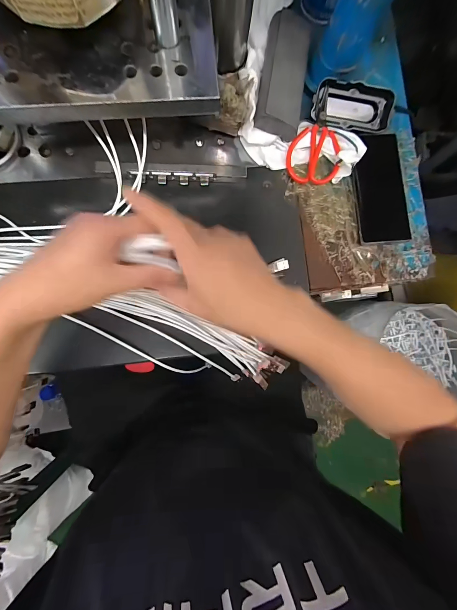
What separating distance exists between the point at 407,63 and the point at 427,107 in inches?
8.62

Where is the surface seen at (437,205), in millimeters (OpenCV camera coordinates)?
(935, -444, 1269)

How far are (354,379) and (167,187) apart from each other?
336 millimetres

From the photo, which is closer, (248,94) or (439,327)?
(248,94)

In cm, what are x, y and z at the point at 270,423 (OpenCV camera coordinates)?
(7.8, 21.8, 52.2)

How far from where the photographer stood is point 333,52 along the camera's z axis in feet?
1.196

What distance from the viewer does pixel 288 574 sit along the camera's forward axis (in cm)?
20.4

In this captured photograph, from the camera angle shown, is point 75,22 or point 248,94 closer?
point 75,22

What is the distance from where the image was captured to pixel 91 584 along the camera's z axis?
22.1cm

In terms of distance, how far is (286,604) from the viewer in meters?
0.188

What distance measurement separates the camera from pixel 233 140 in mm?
415

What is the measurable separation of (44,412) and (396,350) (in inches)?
45.36

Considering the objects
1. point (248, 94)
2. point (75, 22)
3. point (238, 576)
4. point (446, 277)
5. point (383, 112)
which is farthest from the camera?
point (446, 277)

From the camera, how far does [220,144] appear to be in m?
0.412

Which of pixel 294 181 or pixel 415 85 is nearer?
pixel 294 181

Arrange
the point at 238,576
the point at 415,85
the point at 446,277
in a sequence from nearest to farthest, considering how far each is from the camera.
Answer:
the point at 238,576 < the point at 446,277 < the point at 415,85

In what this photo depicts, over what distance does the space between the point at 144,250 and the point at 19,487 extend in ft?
1.509

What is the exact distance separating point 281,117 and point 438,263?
0.930m

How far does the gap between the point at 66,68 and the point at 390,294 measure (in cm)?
123.9

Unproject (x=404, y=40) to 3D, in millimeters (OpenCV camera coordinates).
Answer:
(795, -1196, 1283)

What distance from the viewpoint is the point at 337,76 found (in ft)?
1.271

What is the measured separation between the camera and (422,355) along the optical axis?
0.786 meters

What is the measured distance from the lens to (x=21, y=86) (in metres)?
0.274
